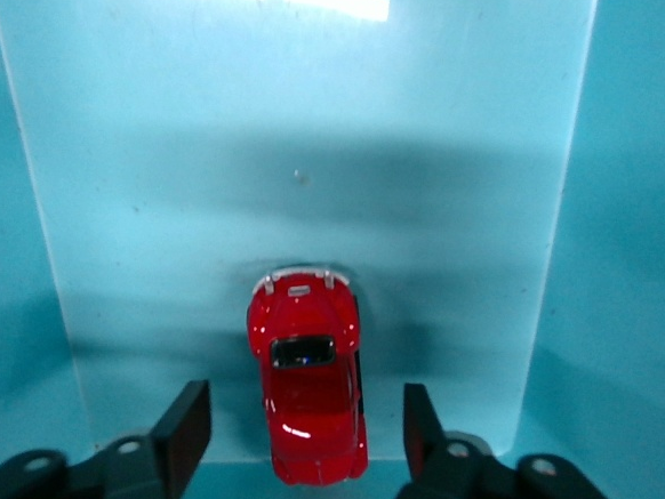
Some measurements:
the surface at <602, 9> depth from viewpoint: 15.8 cm
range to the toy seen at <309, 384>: 17.8 cm
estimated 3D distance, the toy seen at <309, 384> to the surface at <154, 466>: 7.8 cm
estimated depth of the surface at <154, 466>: 10.8 cm
